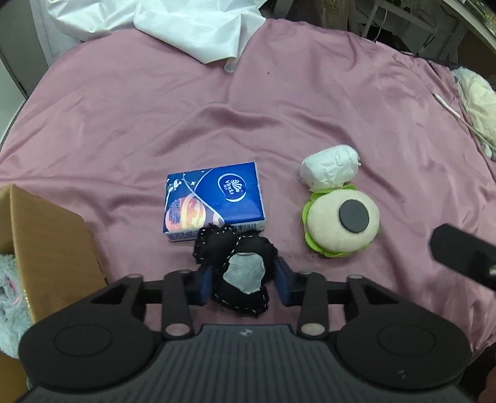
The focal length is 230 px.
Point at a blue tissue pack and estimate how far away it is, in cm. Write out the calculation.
Position in the image: (219, 196)
Edge pixels: (165, 208), (261, 195)
Span in pixels = √((261 - 165)² + (208 - 195)²) = 97 px
Physical span ≈ 6.9 cm
Depth = focal length × physical span / span in pixels = 230 × 6.9 / 97 = 16.4 cm
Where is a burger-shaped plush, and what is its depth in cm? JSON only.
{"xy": [341, 217], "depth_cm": 14.6}
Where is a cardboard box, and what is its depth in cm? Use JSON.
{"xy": [50, 242], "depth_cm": 9.7}
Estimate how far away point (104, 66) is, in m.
0.251
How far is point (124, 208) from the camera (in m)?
0.176
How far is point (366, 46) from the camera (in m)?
0.297
